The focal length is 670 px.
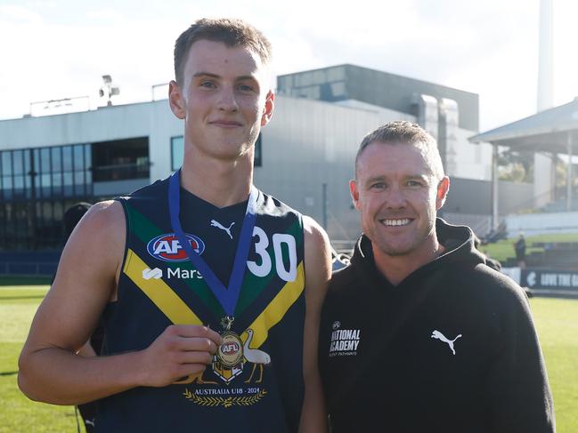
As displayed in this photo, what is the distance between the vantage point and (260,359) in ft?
8.20

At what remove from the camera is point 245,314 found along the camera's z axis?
2.53 m

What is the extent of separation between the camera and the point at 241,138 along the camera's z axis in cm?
262

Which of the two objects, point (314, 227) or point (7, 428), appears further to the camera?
point (7, 428)

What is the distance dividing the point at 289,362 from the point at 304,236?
1.72 feet

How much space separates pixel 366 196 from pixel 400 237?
0.82ft

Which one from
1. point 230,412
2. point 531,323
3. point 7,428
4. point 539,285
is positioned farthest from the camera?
point 539,285

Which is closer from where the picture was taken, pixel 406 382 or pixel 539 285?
pixel 406 382

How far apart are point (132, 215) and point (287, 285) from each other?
0.65 m

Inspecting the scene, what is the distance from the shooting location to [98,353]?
4164 mm

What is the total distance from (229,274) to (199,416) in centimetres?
53

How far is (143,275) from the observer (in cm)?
245

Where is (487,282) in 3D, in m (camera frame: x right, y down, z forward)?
(0.86, 0.29, 2.92)

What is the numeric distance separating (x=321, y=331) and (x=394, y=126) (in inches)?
40.4

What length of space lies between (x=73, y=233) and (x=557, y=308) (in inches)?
690

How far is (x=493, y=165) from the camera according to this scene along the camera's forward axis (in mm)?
37938

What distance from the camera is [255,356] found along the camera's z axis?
8.18 ft

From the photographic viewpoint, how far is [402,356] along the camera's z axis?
2.87m

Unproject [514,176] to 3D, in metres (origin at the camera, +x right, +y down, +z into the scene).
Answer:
(25.09, -4.46, 74.94)

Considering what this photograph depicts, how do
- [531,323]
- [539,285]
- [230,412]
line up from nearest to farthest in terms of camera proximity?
[230,412] → [531,323] → [539,285]

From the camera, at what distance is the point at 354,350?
2.97 m

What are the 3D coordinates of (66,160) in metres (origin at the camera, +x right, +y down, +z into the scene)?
(-13.14, -3.31, 39.72)

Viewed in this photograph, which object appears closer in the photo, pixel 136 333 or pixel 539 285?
pixel 136 333
